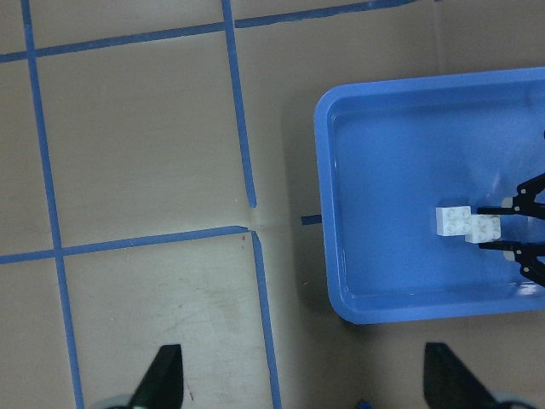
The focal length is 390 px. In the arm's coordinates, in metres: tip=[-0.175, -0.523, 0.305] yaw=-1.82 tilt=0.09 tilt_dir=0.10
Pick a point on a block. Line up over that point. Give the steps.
Block: at (453, 219)
Where the gripper would land: (293, 247)
Offset right in the image ~ 0.179 m
Offset up in the image ~ 0.033 m
Image right, in the arm's axes = (cos(yaw), sin(yaw)) = (cos(-1.82), sin(-1.82)) = (-0.247, -0.969)
Image up, in the arm's axes = (-sin(yaw), cos(yaw)) = (0.969, -0.247)
Move = offset right * image right + offset up * image up = 0.179 * (-0.247, -0.969) + 0.033 * (0.969, -0.247) = (-0.012, -0.182) m
New position = tip + move = (-0.175, -0.523) + (-0.012, -0.182) = (-0.187, -0.705) m
Distance to move = sqrt((-0.012)**2 + (-0.182)**2) = 0.182 m
Lined up before moving (within 0.02 m)? 0.182 >= 0.02, so no
